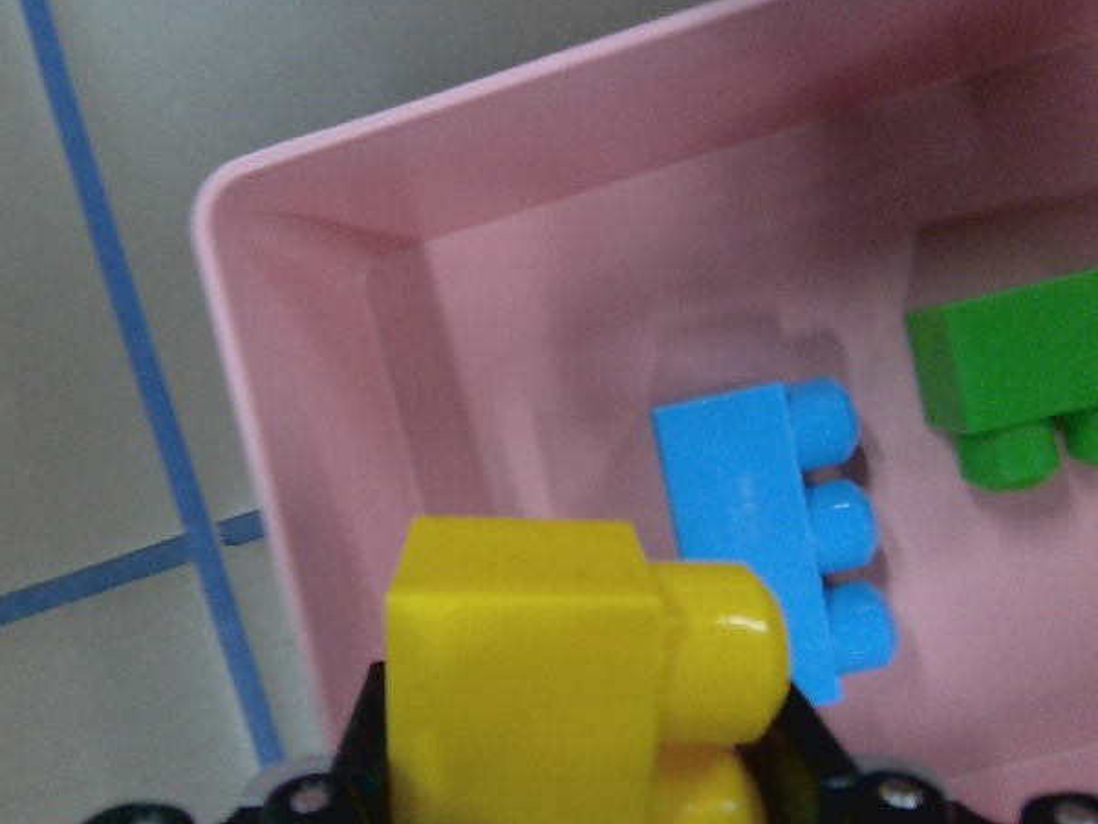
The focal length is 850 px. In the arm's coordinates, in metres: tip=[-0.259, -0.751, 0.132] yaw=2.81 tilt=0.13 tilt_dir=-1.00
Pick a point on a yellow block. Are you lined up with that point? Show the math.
Yellow block: pixel (551, 656)
Going straight down, the gripper lands at: (582, 693)
Offset right in the picture ~ -0.004 m
Offset up in the picture ~ 0.017 m
Picture right, in the arm's axes = (cos(yaw), sin(yaw)) = (cos(2.81), sin(2.81)) = (-0.946, 0.326)
Picture up, in the arm's axes = (-sin(yaw), cos(yaw)) = (-0.326, -0.946)
Move = offset right * picture right + offset up * picture up = -0.004 * (-0.946, 0.326) + 0.017 * (-0.326, -0.946) = (-0.002, -0.017) m
Target = tip + move = (-0.259, -0.751) + (-0.002, -0.017) = (-0.261, -0.768) m
Length of the move = sqrt((-0.002)**2 + (-0.017)**2) = 0.017 m
Lined up (within 0.02 m)? 0.017 < 0.02, so yes
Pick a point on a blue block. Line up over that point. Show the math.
Blue block: pixel (738, 451)
Going straight down, the gripper lands at: (582, 693)
Offset right in the picture ~ 0.044 m
Offset up in the picture ~ 0.036 m
Picture right, in the arm's axes = (cos(yaw), sin(yaw)) = (cos(2.81), sin(2.81)) = (-0.946, 0.326)
Picture up, in the arm's axes = (-sin(yaw), cos(yaw)) = (-0.326, -0.946)
Move = offset right * picture right + offset up * picture up = 0.044 * (-0.946, 0.326) + 0.036 * (-0.326, -0.946) = (-0.053, -0.020) m
Target = tip + move = (-0.259, -0.751) + (-0.053, -0.020) = (-0.312, -0.771) m
Length of the move = sqrt((-0.053)**2 + (-0.020)**2) = 0.057 m
Lined up already (within 0.02 m)? 0.057 >= 0.02, so no
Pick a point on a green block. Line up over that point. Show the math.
Green block: pixel (1007, 359)
Going straight down, the gripper lands at: (582, 693)
Offset right in the picture ~ 0.118 m
Offset up in the picture ~ 0.063 m
Picture right, in the arm's axes = (cos(yaw), sin(yaw)) = (cos(2.81), sin(2.81)) = (-0.946, 0.326)
Picture up, in the arm's axes = (-sin(yaw), cos(yaw)) = (-0.326, -0.946)
Move = offset right * picture right + offset up * picture up = 0.118 * (-0.946, 0.326) + 0.063 * (-0.326, -0.946) = (-0.132, -0.021) m
Target = tip + move = (-0.259, -0.751) + (-0.132, -0.021) = (-0.391, -0.772) m
Length of the move = sqrt((-0.132)**2 + (-0.021)**2) = 0.134 m
Lined up already (within 0.02 m)? 0.134 >= 0.02, so no
